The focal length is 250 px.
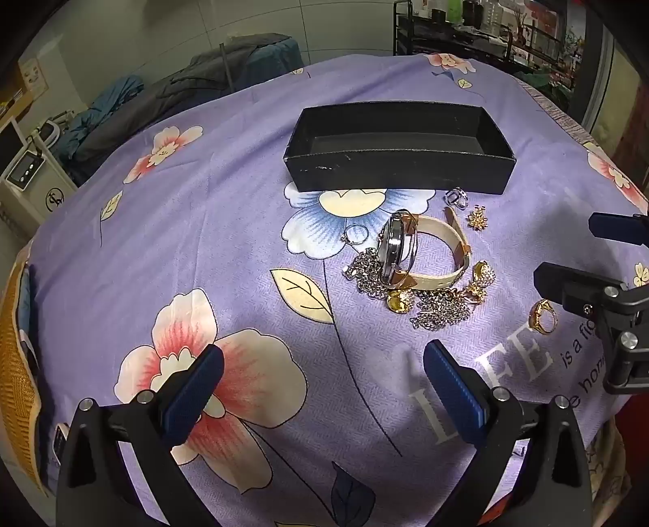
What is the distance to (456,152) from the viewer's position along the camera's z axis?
0.507 ft

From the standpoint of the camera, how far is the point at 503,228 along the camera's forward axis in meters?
0.163

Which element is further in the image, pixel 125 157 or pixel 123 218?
pixel 125 157

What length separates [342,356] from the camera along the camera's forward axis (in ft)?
0.481

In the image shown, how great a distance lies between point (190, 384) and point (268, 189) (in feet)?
0.665

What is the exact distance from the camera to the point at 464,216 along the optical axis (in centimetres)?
17.7

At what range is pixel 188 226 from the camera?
9.00 inches

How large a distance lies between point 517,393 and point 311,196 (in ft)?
0.745

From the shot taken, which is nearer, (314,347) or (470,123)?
(314,347)

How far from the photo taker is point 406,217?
152 mm

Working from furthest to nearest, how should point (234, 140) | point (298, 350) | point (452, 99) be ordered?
point (452, 99), point (234, 140), point (298, 350)

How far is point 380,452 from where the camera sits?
113 mm

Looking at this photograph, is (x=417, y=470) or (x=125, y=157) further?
(x=125, y=157)

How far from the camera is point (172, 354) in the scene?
16.3cm

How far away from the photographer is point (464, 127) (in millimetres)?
208

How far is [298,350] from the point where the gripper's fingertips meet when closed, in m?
0.032

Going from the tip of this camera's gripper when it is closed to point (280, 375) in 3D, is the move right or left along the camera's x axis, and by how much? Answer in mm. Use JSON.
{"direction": "left", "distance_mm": 28}

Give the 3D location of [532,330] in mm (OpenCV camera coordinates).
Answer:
(143, 39, 123)

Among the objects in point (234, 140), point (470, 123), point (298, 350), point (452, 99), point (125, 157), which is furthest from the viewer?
point (125, 157)

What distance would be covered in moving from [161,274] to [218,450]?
0.168 m

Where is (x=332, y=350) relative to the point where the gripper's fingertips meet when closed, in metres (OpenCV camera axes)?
(0.005, 0.013, 0.019)

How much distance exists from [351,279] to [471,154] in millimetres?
136

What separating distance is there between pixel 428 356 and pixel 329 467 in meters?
0.086

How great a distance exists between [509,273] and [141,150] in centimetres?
60.3

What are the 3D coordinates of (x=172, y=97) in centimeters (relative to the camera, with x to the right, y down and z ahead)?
(-55.8, -64.6, 61.6)

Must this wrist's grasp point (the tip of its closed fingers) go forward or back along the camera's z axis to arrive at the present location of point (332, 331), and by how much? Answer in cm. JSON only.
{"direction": "forward", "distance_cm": 2.5}

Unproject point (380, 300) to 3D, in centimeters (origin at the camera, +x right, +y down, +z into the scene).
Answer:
(3.7, 1.8, 16.1)
